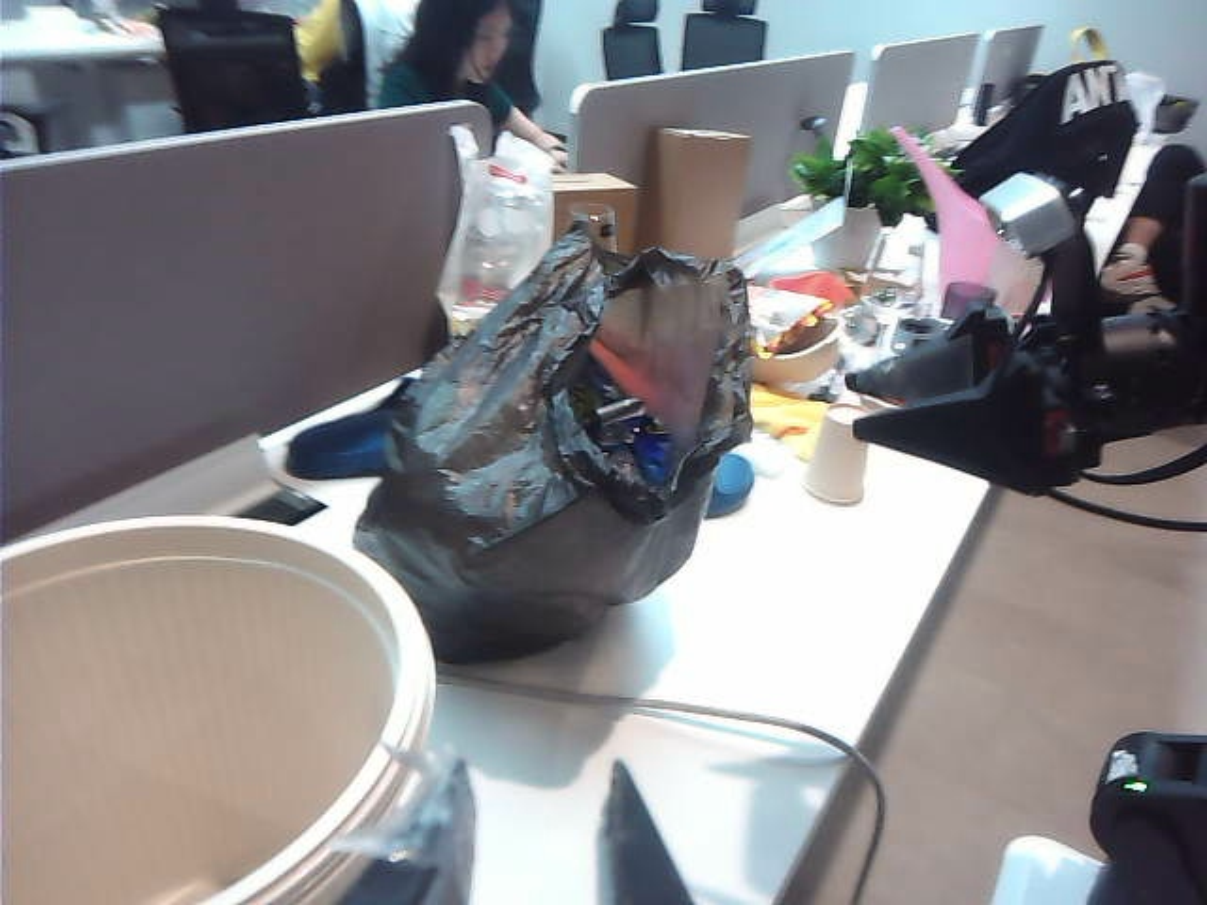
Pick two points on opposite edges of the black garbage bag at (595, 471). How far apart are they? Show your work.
Actual size ≈ 23.8 cm
Edges: (470, 337), (681, 563)
Size in pixels = sqrt((681 - 470)^2 + (563 - 337)^2) = 309 px
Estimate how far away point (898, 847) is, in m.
1.476
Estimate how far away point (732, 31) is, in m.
4.562
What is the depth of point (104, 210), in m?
0.734
